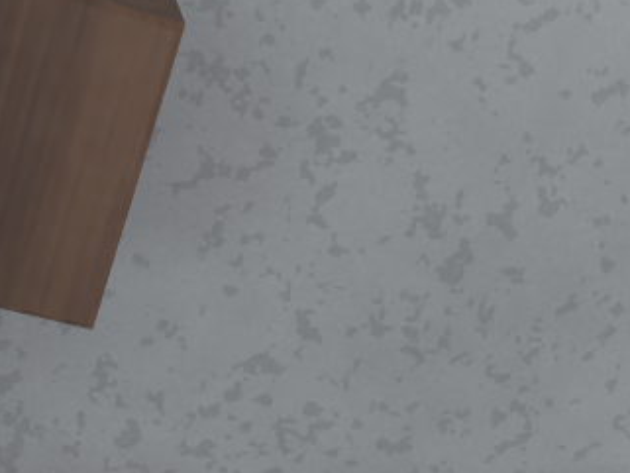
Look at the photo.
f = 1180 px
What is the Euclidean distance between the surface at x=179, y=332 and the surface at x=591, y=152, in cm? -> ~5.4 cm
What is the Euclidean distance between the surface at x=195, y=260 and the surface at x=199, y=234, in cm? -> ~0.3 cm
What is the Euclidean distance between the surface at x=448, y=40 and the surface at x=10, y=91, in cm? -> ~5.2 cm
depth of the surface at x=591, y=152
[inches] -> 5.6 in from the camera.
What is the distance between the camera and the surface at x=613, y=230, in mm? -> Somewhere near 146 mm.
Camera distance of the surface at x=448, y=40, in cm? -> 13.4 cm.
